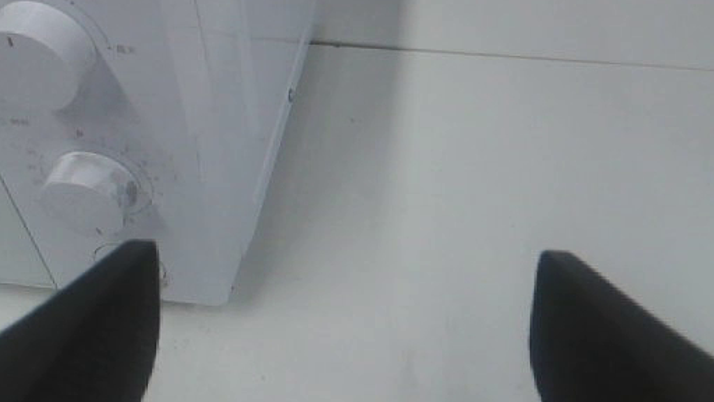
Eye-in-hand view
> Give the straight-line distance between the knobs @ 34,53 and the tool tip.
about 178 millimeters
